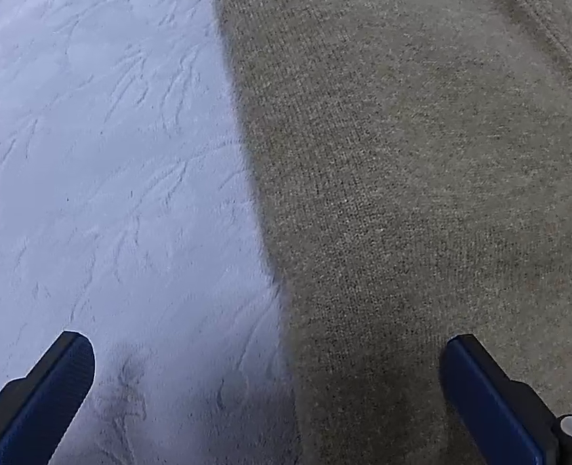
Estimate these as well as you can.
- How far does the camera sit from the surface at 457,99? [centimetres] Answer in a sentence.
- In this image, the depth of the surface at 457,99 is roughly 14.9 centimetres.
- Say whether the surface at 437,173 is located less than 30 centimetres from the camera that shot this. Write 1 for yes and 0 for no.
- 1
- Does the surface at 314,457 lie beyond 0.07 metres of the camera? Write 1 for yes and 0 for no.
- 1
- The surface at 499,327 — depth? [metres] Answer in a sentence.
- The estimated depth of the surface at 499,327 from the camera is 0.129 metres.
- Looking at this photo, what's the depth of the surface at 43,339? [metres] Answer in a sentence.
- The surface at 43,339 lies at roughly 0.128 metres from the camera.
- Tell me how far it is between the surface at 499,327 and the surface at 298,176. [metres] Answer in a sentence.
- Measured point to point, the surface at 499,327 and the surface at 298,176 are 0.087 metres apart.
